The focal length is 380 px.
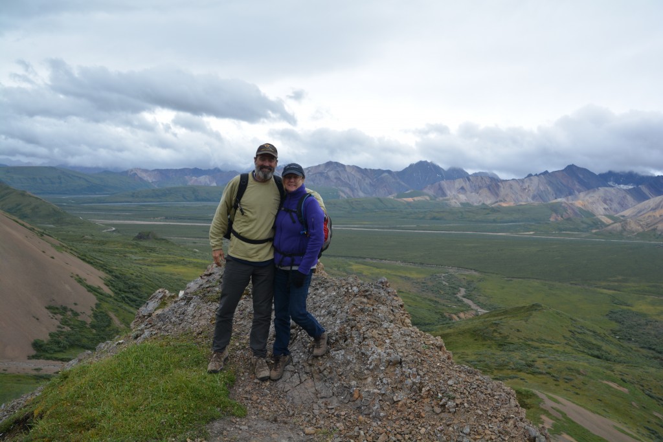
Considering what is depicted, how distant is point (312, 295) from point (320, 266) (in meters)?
4.54

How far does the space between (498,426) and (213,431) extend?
18.9ft

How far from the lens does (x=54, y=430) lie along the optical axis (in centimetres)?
655

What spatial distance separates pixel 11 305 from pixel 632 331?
314 feet

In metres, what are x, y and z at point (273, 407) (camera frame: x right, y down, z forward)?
(-1.25, 4.02, 8.10)

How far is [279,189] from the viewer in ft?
27.3

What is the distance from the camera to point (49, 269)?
47.8 m

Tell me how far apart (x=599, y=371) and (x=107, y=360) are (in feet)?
127

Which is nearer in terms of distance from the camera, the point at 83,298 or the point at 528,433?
the point at 528,433

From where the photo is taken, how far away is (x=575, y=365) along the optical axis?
108 feet

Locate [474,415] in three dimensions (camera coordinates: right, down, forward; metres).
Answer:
(3.11, 4.22, 8.16)

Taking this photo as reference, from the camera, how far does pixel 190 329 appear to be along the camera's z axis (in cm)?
1113

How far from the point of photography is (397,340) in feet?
32.0

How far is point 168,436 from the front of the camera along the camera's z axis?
255 inches

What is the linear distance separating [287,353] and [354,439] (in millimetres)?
2609

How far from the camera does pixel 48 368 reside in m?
32.7

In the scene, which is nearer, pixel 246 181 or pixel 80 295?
pixel 246 181

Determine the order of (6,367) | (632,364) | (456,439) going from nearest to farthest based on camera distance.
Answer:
(456,439) < (6,367) < (632,364)

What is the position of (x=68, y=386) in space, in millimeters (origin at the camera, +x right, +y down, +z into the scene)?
(-5473, 3455, 7836)

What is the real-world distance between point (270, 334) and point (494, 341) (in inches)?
1575

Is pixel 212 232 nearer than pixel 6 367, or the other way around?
pixel 212 232

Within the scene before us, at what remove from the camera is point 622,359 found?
4800cm

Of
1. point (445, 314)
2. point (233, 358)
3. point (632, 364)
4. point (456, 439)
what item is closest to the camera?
point (456, 439)
